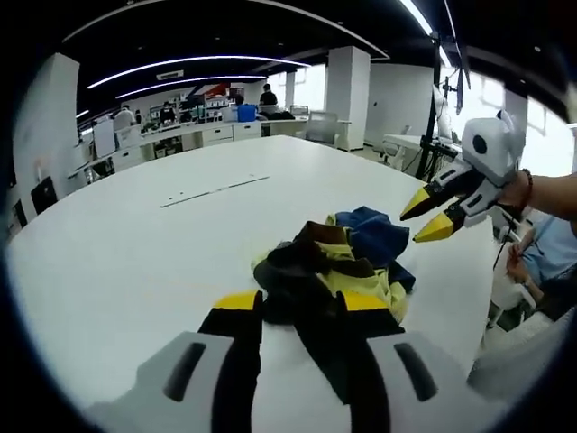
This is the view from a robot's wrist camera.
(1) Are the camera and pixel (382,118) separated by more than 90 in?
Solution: Yes
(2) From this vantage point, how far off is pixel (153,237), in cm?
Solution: It's 26.1 cm away.
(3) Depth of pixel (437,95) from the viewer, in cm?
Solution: Estimated at 50.2 cm.
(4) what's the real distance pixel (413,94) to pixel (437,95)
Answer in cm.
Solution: Estimated: 428.7 cm.
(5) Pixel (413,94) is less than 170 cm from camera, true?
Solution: No
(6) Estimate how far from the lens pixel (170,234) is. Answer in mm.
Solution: About 274 mm from the camera.
